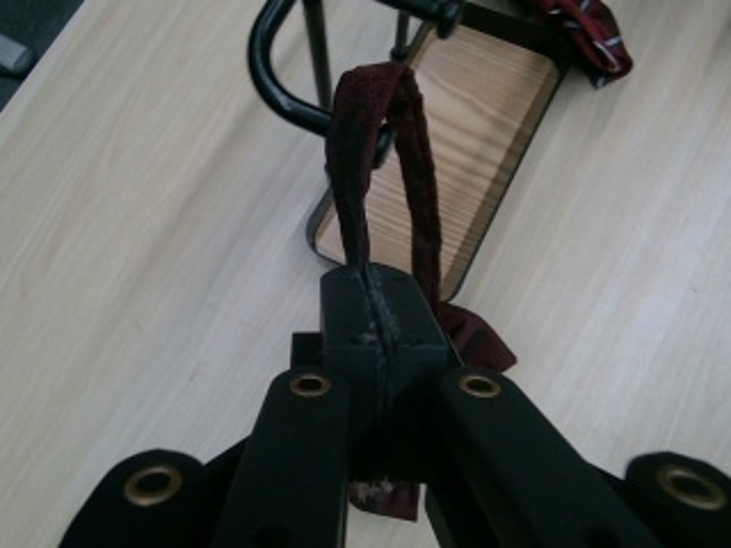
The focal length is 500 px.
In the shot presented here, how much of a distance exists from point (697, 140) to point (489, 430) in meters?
0.352

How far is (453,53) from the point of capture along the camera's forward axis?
0.349m

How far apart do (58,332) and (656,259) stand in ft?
1.284

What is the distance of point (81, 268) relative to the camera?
331 millimetres

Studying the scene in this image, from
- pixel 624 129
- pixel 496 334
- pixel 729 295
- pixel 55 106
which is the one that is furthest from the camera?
pixel 55 106

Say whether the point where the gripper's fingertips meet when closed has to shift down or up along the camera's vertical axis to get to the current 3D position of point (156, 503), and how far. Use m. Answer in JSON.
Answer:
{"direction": "down", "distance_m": 0.017}

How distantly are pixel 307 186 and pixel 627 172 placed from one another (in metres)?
0.208

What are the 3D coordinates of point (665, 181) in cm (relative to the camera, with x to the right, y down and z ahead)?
(18.9, -5.9, 33.2)

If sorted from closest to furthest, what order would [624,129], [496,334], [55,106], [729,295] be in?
[496,334] < [729,295] < [624,129] < [55,106]

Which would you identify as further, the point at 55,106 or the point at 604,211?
the point at 55,106

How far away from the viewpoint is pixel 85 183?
0.347 meters

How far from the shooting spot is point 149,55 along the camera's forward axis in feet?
1.217

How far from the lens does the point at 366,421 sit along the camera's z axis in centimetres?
8.2

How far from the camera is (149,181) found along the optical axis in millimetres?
345

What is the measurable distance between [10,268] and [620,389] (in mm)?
411

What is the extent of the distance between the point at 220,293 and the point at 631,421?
260mm

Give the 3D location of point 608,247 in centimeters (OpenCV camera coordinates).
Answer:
(15.0, -1.6, 32.3)

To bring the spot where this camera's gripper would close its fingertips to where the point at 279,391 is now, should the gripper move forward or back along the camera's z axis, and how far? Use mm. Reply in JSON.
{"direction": "back", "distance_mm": 44}

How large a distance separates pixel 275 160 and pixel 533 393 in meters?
0.225

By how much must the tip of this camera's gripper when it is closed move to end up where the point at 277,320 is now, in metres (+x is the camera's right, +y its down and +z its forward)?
(-0.056, 0.023, 0.204)

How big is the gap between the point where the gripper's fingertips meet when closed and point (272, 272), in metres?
0.220

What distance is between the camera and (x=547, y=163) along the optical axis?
33.8 cm

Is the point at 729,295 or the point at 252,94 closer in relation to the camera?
the point at 729,295

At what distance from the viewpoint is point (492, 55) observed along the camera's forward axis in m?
0.348

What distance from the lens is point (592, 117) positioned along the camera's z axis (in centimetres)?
34.5

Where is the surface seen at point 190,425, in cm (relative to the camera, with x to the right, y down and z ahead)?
(-11.1, 9.6, 30.3)

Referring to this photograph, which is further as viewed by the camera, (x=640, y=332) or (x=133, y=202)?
(x=133, y=202)
